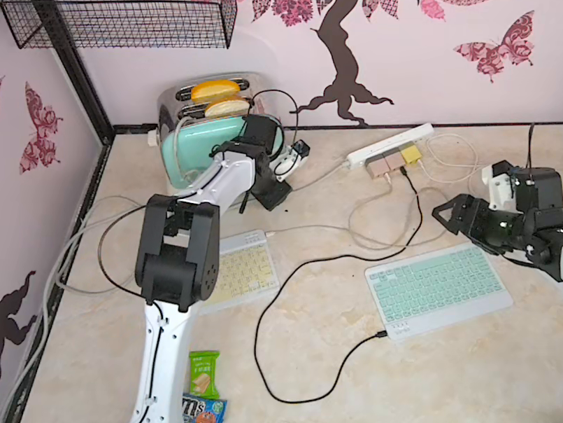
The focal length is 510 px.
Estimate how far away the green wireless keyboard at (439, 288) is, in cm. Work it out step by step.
Opposite edges: (429, 252), (449, 325)
Physical size ~ 14.5 cm
Size in pixels = sqrt((449 - 429)**2 + (325 - 252)**2) = 76 px
Depth = focal length * physical size / size in pixels = 510 * 14.5 / 76 = 97.3 cm
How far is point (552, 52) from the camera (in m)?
1.131
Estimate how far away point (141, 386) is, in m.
0.651
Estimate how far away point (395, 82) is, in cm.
119.2
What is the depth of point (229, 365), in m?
0.882
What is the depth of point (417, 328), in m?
0.914
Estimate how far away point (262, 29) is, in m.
1.079
